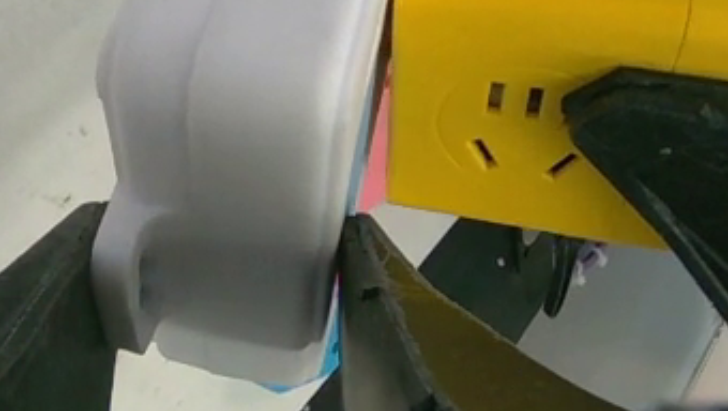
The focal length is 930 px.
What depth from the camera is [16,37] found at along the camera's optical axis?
24.3 cm

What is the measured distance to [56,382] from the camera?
0.099 meters

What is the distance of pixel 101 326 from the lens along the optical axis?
123 mm

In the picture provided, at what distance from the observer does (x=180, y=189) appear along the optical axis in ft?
0.377

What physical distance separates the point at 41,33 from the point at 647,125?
175 millimetres

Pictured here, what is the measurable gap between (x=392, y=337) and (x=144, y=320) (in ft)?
0.150

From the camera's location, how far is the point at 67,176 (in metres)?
0.273

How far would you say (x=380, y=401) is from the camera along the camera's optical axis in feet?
0.270

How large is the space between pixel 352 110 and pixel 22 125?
0.571 feet

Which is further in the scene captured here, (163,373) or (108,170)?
(163,373)

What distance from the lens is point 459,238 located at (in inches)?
19.79

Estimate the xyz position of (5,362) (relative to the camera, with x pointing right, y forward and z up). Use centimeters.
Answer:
(-3.3, 8.4, -1.5)

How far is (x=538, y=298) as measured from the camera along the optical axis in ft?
2.018

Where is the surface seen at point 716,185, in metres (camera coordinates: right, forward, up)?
(0.053, 0.147, 0.003)

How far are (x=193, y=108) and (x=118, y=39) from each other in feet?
0.041

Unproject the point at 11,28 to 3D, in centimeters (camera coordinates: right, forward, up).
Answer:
(-9.6, 24.1, 4.8)

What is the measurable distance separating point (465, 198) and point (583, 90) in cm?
3.3

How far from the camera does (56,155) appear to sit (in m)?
0.267

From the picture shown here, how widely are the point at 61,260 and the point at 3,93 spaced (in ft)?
0.487
